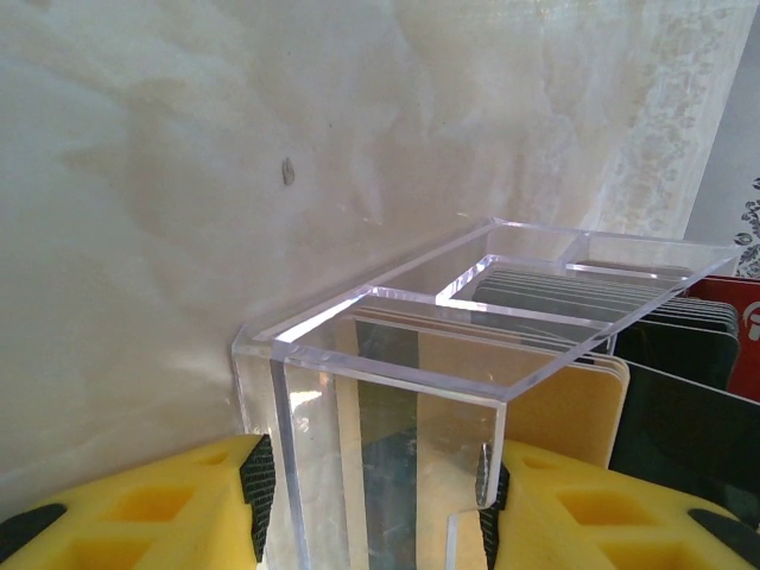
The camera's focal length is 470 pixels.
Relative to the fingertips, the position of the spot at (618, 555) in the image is lower.
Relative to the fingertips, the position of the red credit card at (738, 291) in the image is higher.
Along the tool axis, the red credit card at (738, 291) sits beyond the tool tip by 0.03m.
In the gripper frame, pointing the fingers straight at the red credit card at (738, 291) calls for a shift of 0.09m to the right and 0.02m up.
